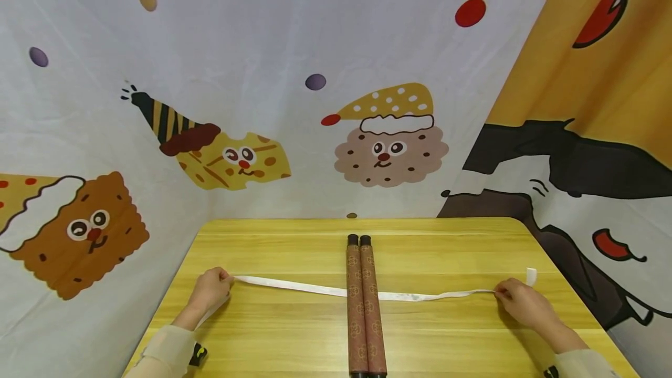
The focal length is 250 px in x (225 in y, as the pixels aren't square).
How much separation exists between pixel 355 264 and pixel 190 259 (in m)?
0.447

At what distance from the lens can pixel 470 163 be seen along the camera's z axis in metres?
0.625

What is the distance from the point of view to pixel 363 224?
2.542 feet

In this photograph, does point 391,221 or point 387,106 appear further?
point 391,221

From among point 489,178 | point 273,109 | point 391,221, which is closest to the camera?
point 273,109

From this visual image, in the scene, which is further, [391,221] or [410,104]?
[391,221]

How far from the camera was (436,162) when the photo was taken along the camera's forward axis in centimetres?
61.6

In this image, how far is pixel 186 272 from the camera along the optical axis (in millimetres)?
634

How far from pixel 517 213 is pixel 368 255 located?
51.8cm

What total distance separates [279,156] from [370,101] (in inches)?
9.93

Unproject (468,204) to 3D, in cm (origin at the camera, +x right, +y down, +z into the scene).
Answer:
(40.7, 5.0, 74.5)

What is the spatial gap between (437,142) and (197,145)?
55.2cm

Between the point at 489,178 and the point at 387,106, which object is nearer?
the point at 387,106

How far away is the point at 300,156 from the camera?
58.8cm

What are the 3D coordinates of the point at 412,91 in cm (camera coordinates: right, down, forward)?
(15.3, -21.0, 47.8)

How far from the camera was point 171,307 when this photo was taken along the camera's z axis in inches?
22.65

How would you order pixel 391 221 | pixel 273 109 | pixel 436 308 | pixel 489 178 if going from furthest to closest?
pixel 391 221, pixel 489 178, pixel 436 308, pixel 273 109

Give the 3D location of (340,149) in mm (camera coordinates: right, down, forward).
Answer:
(16, -104, 580)

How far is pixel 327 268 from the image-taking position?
656 mm

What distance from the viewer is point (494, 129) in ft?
1.814

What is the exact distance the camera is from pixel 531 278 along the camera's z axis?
24.78 inches

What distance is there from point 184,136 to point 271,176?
0.695 feet

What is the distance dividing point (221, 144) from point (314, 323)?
0.493 meters
